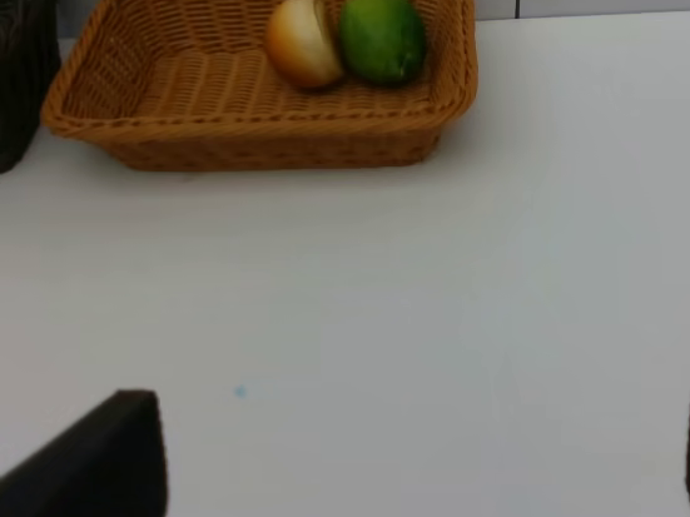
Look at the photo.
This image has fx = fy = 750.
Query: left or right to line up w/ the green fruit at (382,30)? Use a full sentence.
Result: Relative to the end effector, the green fruit at (382,30) falls on the left.
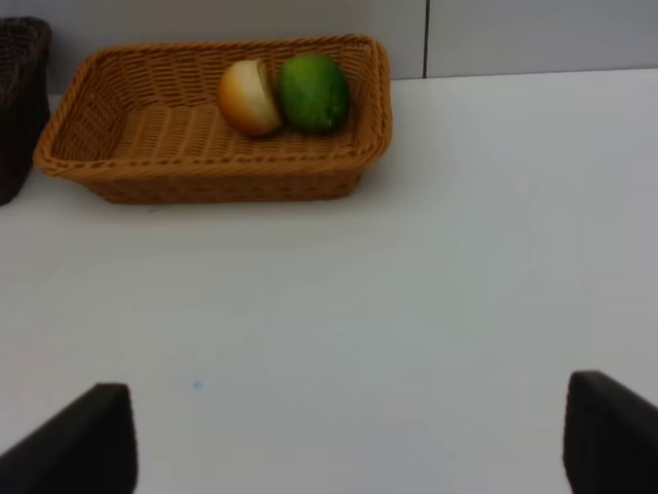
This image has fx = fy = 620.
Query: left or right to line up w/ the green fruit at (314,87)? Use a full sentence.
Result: Relative to the end effector, the green fruit at (314,87) falls on the left.
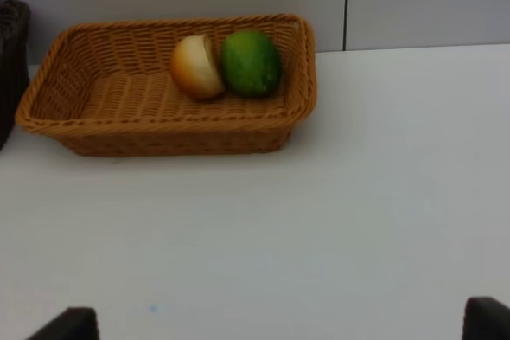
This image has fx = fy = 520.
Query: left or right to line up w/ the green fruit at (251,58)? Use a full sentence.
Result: Relative to the end effector, the green fruit at (251,58) falls on the left.
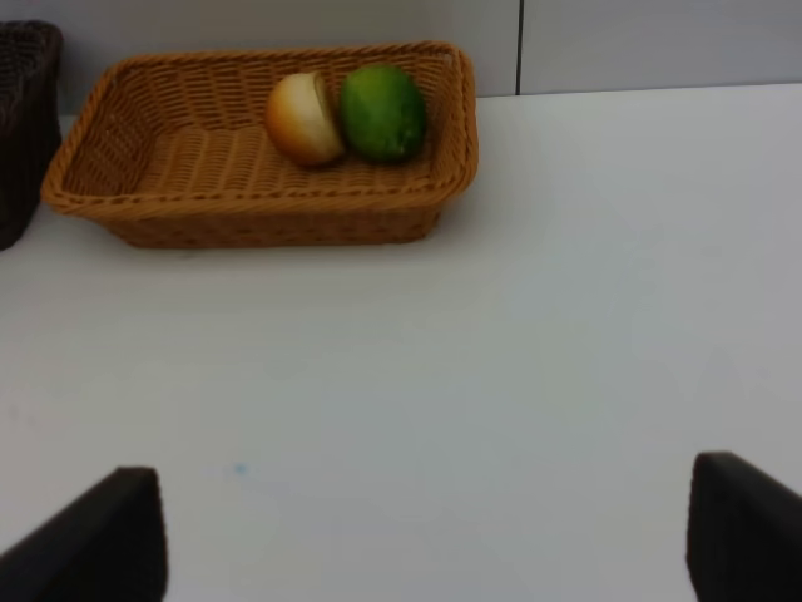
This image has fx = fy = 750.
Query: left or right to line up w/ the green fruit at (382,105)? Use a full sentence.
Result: Relative to the end effector, the green fruit at (382,105) falls on the left.
